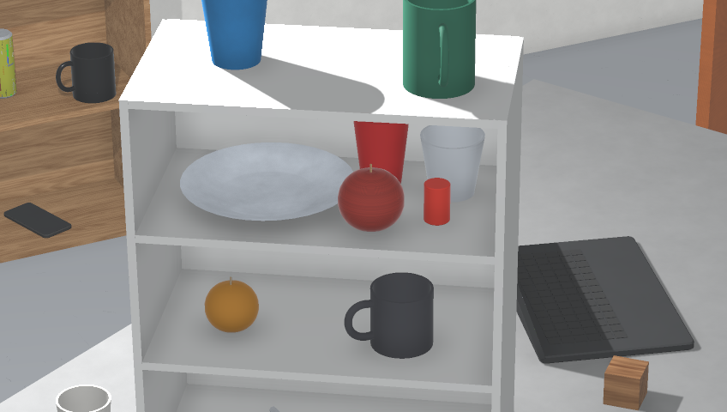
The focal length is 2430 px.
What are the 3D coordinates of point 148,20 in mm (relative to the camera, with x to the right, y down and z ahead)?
(-428, -370, 4845)

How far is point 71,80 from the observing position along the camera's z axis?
196.56 inches

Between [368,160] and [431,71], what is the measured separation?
0.713 feet

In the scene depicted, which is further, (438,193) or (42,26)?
(42,26)

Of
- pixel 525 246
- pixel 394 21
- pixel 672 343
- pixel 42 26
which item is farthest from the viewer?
pixel 394 21

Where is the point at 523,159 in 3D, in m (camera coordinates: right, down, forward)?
(0.257, -0.075, 3.911)

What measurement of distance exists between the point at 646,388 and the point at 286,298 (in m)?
0.52

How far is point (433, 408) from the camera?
3.22 m

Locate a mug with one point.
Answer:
(439,47)

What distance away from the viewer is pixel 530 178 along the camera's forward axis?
12.632 ft

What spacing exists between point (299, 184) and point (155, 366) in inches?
11.23

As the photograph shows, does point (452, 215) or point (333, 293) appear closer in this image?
point (452, 215)

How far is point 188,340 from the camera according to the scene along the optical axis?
3033mm

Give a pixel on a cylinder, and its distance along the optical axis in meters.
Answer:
(436,201), 2.907 meters

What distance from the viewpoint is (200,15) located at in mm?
5416

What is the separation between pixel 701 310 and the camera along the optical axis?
3.47 metres

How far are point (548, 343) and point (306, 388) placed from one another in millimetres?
354

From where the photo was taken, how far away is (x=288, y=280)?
10.400 ft

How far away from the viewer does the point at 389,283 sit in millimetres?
3025
